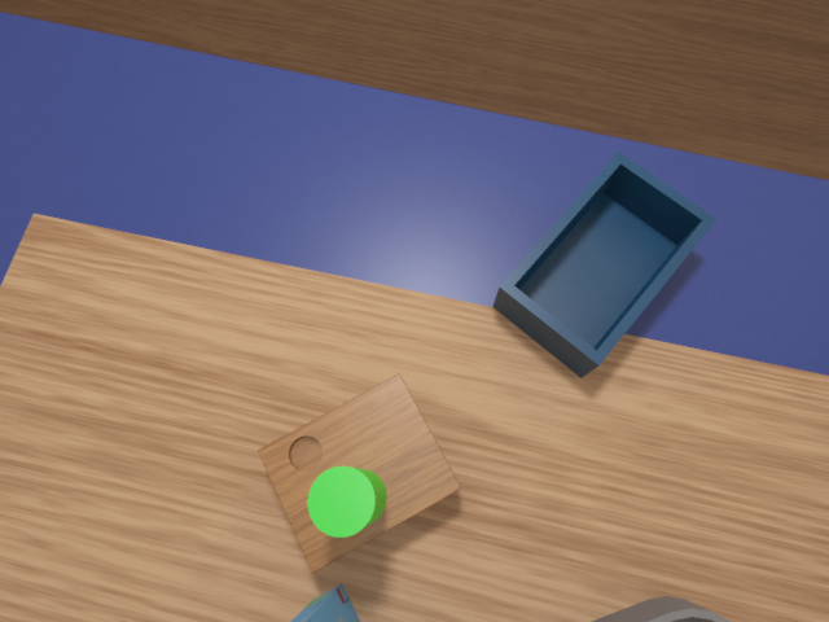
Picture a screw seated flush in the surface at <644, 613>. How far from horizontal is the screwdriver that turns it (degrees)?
0

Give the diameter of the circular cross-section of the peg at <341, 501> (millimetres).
29

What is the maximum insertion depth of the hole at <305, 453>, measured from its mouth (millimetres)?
5

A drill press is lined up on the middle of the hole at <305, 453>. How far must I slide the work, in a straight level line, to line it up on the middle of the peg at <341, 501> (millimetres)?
38

